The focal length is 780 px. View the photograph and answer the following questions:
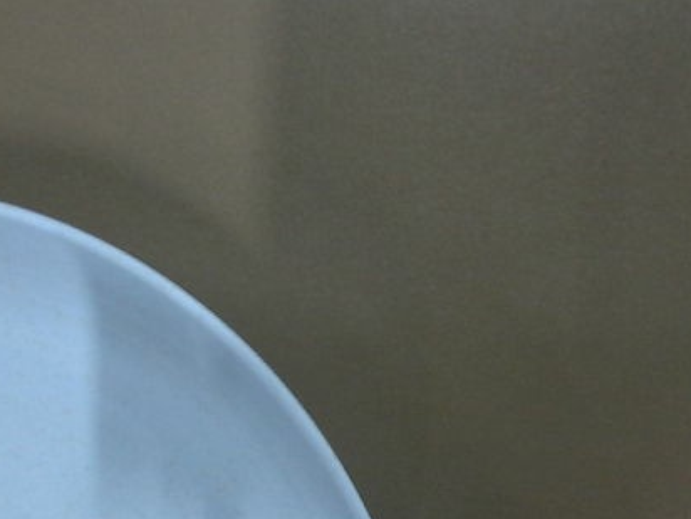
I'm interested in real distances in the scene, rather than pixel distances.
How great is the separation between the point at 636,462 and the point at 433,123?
0.089 meters

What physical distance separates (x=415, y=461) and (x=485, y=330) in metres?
0.034

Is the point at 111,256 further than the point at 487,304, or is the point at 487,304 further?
the point at 487,304

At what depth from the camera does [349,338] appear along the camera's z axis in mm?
180

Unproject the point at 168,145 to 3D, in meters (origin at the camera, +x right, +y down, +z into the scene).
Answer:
(-0.042, -0.027, 0.182)

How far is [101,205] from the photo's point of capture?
184 millimetres

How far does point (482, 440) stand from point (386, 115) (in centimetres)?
7.8

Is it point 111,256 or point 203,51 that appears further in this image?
point 203,51

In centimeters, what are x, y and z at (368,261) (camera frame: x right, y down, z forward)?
(0.5, 0.0, 17.9)

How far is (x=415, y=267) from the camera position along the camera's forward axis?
0.178 meters

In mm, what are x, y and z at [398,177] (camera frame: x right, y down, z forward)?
(12, -19, 178)

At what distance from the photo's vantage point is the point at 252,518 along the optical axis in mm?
173

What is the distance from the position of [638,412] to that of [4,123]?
0.162m

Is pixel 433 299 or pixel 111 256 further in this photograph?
pixel 433 299

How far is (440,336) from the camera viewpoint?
0.178m

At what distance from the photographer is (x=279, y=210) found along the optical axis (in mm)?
180

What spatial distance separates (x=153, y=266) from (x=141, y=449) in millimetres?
42

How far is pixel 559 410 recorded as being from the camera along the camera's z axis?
176mm

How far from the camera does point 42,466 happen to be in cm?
18.1

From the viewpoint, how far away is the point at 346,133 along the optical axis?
179 millimetres

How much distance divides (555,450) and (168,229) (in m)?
0.103
